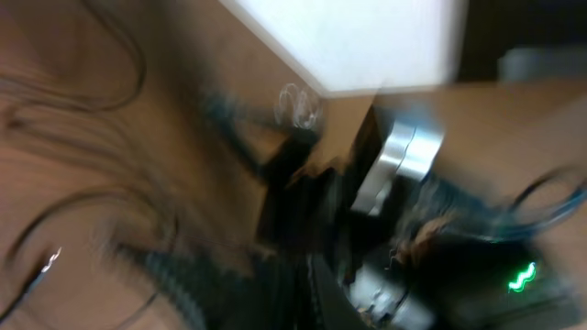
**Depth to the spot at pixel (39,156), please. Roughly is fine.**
Around 0.29 m.

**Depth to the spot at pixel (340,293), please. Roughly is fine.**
Around 0.07 m.

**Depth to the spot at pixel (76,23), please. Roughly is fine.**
Around 0.31 m.

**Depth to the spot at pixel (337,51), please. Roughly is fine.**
Around 0.74 m.

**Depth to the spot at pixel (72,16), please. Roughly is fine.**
Around 0.31 m.

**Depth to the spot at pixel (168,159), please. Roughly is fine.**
Around 0.43 m.

